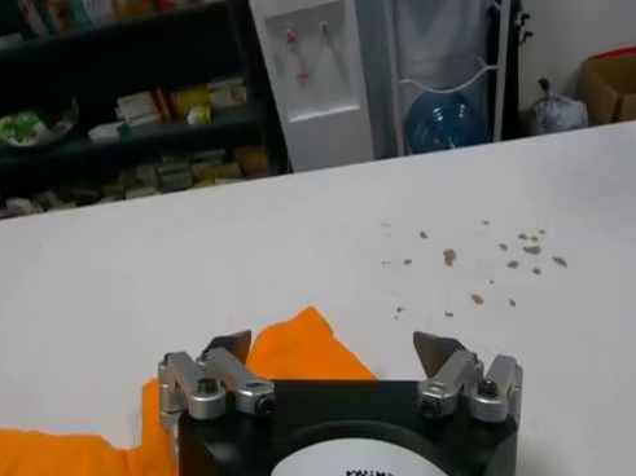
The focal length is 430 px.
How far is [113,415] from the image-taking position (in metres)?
0.257

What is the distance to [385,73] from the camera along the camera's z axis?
5.416ft

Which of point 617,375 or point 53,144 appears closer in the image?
point 617,375

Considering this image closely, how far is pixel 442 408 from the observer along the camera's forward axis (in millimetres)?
150

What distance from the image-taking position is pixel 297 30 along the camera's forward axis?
4.097 ft

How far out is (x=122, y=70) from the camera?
167.0cm

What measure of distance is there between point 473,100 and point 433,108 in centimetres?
13.1

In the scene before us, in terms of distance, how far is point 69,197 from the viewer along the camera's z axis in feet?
6.298

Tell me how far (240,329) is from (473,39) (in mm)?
1610

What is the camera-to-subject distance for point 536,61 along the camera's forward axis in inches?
62.88

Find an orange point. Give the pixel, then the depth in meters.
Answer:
[306, 347], 0.265 meters

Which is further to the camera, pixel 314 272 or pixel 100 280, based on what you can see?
pixel 100 280

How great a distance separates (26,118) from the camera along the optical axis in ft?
5.241

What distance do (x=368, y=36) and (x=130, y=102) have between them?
93.7 cm

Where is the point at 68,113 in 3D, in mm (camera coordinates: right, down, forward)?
(-1018, -508, 1727)

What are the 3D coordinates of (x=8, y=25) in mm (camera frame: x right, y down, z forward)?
(-1184, -814, 1620)

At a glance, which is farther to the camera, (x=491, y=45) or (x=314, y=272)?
(x=491, y=45)

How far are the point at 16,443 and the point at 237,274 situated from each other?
0.174 meters
